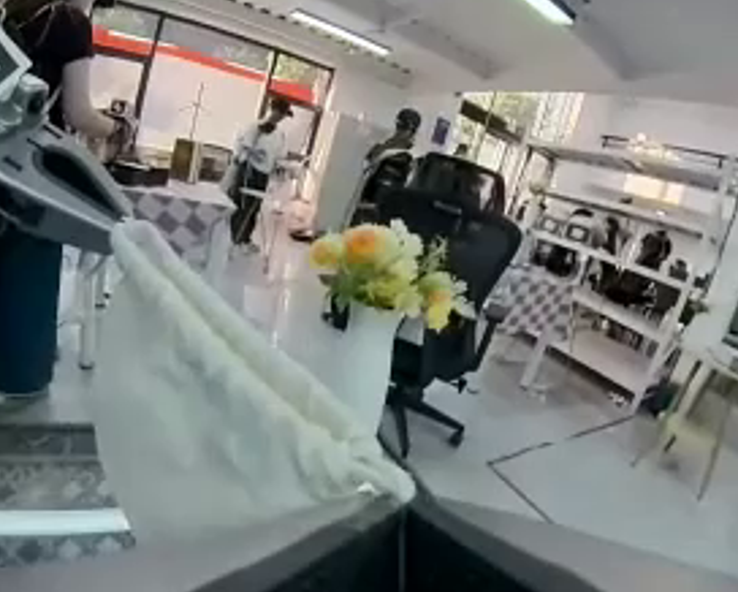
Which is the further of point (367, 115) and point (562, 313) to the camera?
point (367, 115)

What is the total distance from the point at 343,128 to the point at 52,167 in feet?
17.954

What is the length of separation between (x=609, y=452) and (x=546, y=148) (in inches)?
111.53

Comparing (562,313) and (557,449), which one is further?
(562,313)

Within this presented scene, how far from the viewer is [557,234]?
3469mm

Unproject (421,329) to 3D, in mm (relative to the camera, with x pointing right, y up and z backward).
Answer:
(191, -124, -1471)

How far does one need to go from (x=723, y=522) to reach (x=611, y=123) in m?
5.111

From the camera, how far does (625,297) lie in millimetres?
3512

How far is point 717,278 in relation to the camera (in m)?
2.531

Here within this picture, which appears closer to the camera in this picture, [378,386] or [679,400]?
[378,386]

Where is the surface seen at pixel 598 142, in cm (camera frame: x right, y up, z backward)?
(313.0, 214.2, -492.7)

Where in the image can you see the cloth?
(202, 403)

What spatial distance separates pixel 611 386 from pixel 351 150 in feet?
14.116

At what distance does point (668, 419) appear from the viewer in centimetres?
195.8

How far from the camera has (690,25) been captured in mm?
2106

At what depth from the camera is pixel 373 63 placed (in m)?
5.053

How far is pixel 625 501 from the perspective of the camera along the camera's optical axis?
5.398 feet

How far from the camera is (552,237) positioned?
11.106ft
